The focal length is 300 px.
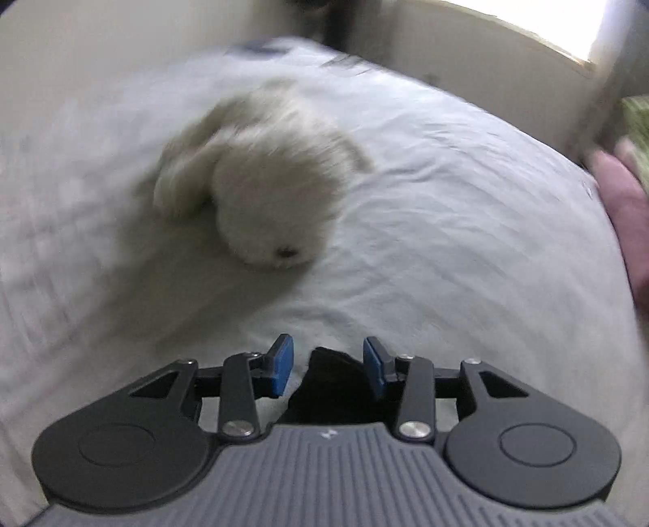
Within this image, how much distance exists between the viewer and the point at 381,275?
0.28 meters

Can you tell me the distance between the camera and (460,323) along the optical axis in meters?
0.26

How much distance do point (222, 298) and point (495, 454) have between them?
0.23 m

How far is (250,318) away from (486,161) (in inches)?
21.72

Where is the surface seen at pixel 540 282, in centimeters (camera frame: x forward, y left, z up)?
(31.3, -27.3, -1.7)

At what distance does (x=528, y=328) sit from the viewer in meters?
0.26

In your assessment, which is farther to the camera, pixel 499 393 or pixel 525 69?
pixel 525 69

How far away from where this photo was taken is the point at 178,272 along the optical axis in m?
0.25

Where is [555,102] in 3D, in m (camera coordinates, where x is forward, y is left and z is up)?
(1.246, -1.426, 1.042)

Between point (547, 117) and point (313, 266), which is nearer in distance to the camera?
point (313, 266)

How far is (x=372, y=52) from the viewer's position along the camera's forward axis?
1.70 m

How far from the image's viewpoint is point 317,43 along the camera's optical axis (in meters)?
1.75

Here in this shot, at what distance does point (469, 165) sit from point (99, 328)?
59.3cm

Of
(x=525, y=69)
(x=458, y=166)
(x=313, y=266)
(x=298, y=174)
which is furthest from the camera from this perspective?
(x=525, y=69)

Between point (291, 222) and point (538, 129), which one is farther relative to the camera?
point (538, 129)

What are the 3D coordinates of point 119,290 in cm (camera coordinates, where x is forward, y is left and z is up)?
(22.7, 18.8, -1.9)

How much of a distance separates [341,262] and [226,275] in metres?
0.11

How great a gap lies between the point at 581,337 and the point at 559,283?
0.09m

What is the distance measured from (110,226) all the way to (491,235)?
0.47m

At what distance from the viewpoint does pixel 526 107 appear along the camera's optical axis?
139.6 cm

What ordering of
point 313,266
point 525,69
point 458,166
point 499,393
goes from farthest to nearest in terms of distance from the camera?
point 525,69 > point 458,166 > point 313,266 > point 499,393

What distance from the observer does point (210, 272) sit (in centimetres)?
25.8

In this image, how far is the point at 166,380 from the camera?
0.07 meters
